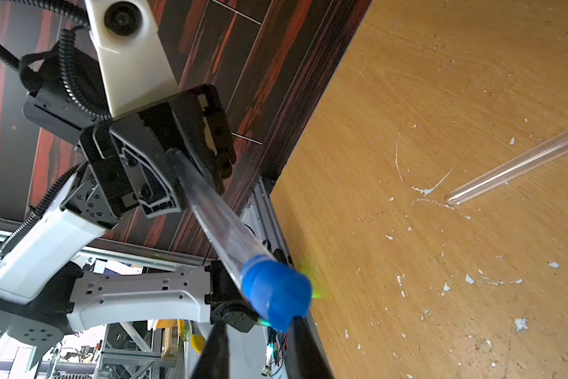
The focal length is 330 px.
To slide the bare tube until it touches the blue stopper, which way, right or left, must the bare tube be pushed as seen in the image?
left

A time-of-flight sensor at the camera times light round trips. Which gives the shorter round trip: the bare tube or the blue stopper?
the blue stopper

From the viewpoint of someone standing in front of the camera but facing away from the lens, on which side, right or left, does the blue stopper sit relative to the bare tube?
left

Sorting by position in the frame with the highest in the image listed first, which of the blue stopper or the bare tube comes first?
the bare tube

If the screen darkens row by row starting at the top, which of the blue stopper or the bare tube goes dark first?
the bare tube

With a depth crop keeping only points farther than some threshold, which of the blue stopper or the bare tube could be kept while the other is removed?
the bare tube

